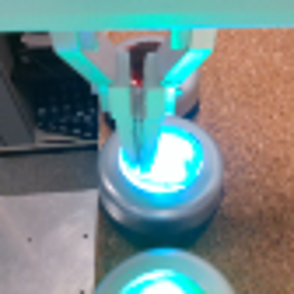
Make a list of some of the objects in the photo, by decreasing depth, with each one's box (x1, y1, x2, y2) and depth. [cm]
- black keyboard: [35, 80, 98, 140]; 185.1 cm
- white metal plate: [0, 189, 98, 294]; 67.0 cm
- round silver push light: [98, 116, 224, 242]; 17.7 cm
- round silver push light: [94, 248, 234, 294]; 15.6 cm

